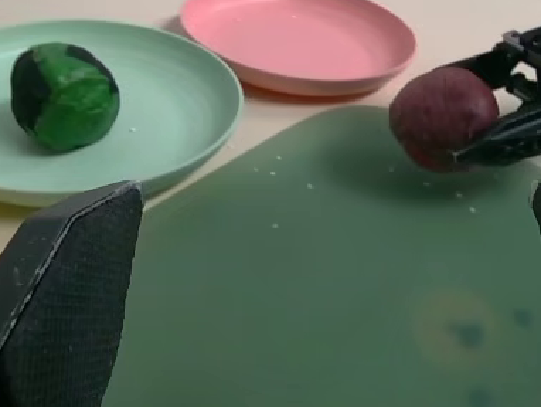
Quick one: depth of the spot at (388, 21)?
(1) 1305 mm (2) 797 mm (3) 487 mm
Answer: 3
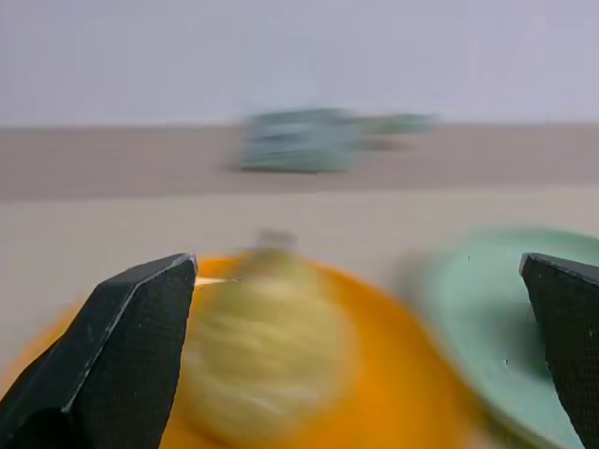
Quick one: depth of the spot at (285, 417)?
(1) 386 mm (2) 195 mm (3) 98 mm
Answer: 2
